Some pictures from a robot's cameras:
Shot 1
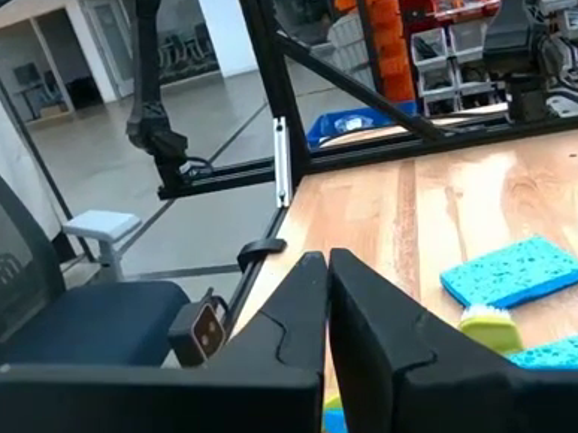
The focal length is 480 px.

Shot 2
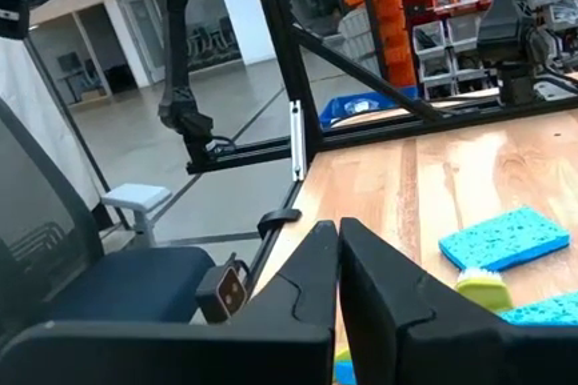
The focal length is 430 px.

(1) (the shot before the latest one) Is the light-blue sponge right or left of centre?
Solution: Right.
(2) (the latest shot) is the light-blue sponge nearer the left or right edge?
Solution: Right.
